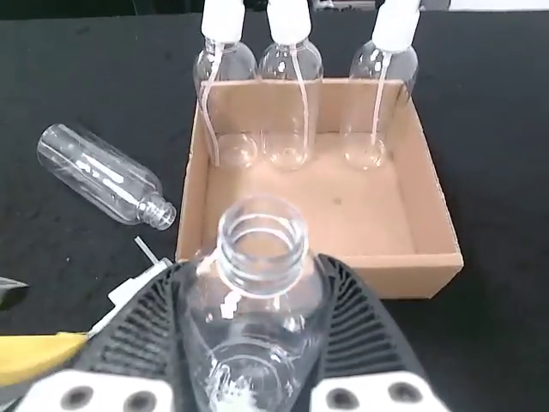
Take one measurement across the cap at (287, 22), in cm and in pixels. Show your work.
Actual size ≈ 2.3 cm
Edges: (269, 22), (310, 22)
Apparent size = 310 − 269 = 41 px
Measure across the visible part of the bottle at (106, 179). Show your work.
Actual size ≈ 4.1 cm
Edges: (91, 202), (123, 154)
Apparent size = √((123 − 91)² + (202 − 154)²) = 58 px
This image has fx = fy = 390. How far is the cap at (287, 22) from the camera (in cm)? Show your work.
Depth = focal length × actual size ÷ apparent size = 390 × 2.3 ÷ 41 = 21.9 cm
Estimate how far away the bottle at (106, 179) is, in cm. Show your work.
Depth = focal length × actual size ÷ apparent size = 390 × 4.1 ÷ 58 = 27.6 cm
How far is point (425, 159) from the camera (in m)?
0.24
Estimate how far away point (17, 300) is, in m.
0.25
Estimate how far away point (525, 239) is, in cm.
25.2
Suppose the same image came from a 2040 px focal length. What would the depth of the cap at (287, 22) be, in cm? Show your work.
Depth = focal length × actual size ÷ apparent size = 2040 × 2.3 ÷ 41 = 114.4 cm
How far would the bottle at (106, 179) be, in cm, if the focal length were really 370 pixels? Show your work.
Depth = focal length × actual size ÷ apparent size = 370 × 4.1 ÷ 58 = 26.2 cm
